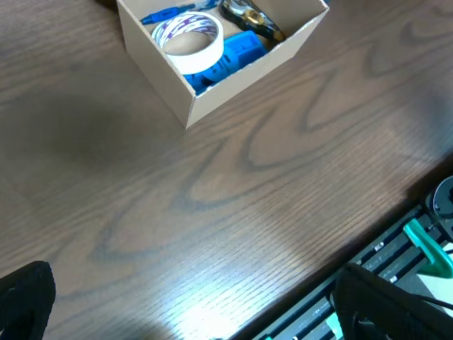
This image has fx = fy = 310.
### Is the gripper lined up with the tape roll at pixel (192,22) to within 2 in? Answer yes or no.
no

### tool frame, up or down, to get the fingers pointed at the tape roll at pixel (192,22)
up

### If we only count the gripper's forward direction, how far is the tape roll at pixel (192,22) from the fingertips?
about 376 mm

